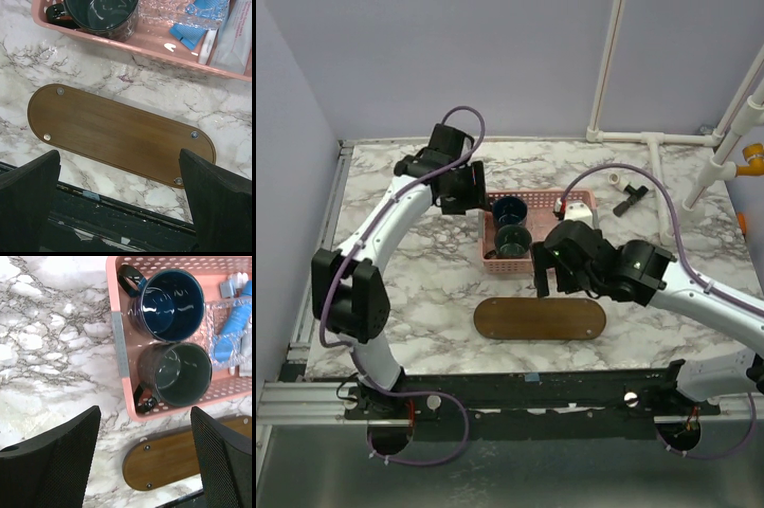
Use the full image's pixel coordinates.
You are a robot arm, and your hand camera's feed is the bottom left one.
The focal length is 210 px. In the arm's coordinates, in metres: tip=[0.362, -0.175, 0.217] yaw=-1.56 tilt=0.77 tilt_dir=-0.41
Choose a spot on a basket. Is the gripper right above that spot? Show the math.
Basket: at (118, 351)
Where the gripper would land: (104, 375)
Error right in the image: about 0.006 m
Error up in the image: about 0.040 m
Image right, in the arm's axes = (cos(yaw), sin(yaw)) = (cos(-1.56), sin(-1.56)) = (0.011, -1.000)
Image up, in the arm's axes = (-sin(yaw), cos(yaw)) = (1.000, 0.011)
Move = error right * image right + error up * image up = 0.006 * (0.011, -1.000) + 0.040 * (1.000, 0.011) = (0.040, -0.006) m
New position = tip + move = (0.362, -0.175) + (0.040, -0.006) = (0.402, -0.181) m
Length of the move = sqrt(0.040^2 + (-0.006)^2) = 0.040 m
Lined up (within 0.02 m)? 0.040 >= 0.02, so no
